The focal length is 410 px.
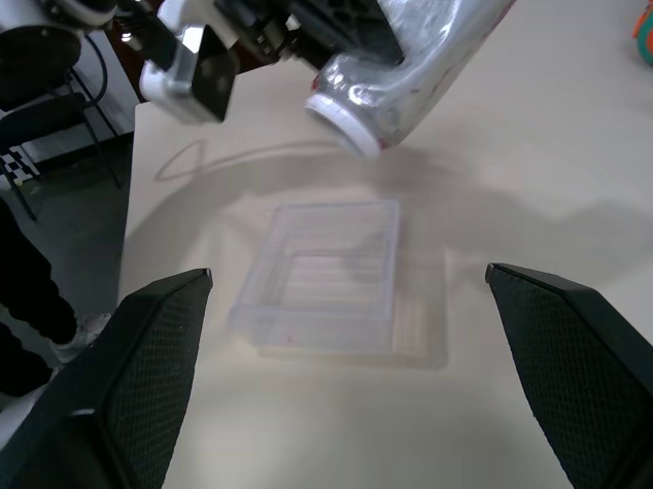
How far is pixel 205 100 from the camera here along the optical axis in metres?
0.21

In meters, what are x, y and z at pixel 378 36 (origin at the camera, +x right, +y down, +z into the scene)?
(0.022, -0.087, 0.170)

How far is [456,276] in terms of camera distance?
0.30 meters

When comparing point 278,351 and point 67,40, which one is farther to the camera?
point 278,351

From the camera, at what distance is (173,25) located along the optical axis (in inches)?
8.36

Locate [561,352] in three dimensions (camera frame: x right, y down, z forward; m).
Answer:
(0.042, 0.020, 0.074)

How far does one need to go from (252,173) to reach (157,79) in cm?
25.8

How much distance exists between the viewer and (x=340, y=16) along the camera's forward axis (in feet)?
0.56

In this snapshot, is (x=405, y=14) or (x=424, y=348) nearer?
(x=405, y=14)

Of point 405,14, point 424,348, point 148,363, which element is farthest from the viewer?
point 424,348

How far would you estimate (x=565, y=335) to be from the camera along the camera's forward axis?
7.3 cm

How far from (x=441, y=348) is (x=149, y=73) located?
0.23m

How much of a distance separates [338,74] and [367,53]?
15 mm

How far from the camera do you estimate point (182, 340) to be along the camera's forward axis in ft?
0.27

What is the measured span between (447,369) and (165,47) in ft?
0.78

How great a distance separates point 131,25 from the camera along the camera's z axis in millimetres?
194

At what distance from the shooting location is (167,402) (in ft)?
0.24

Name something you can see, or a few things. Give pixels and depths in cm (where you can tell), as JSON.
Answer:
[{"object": "box", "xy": [254, 300]}, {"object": "jar", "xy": [409, 58], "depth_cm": 17.4}]
